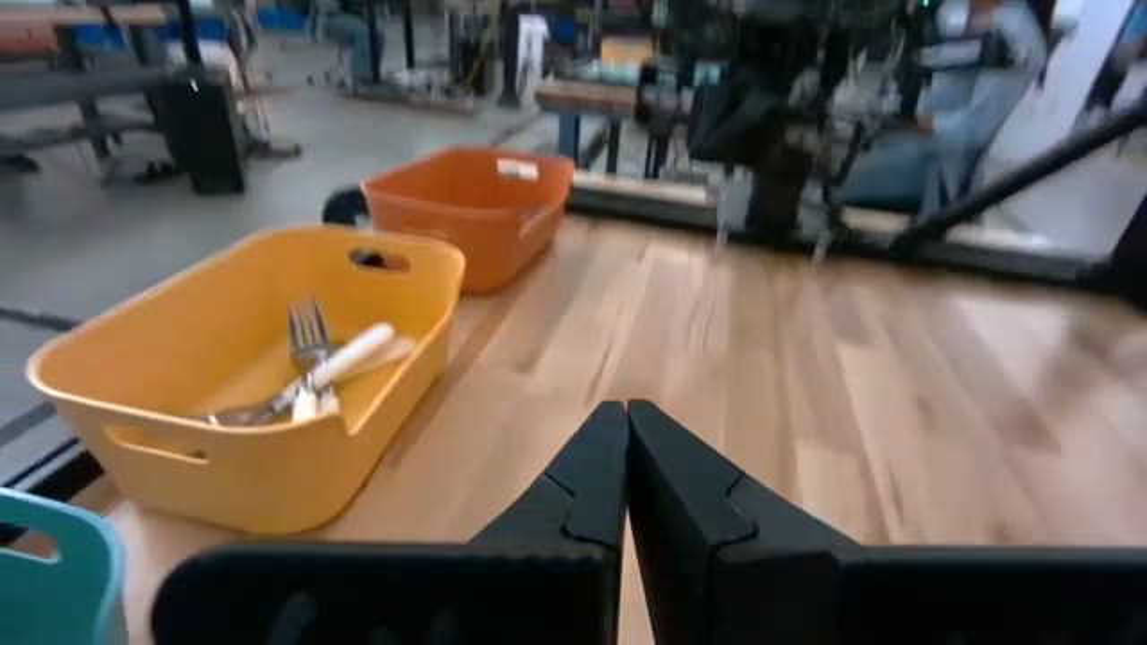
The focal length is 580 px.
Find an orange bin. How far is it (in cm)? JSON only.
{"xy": [475, 197], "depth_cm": 65.4}
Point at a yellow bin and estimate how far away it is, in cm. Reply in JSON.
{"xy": [185, 352], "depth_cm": 33.2}
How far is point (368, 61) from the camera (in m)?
5.147
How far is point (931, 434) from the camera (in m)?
0.386
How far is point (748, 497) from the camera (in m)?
0.068
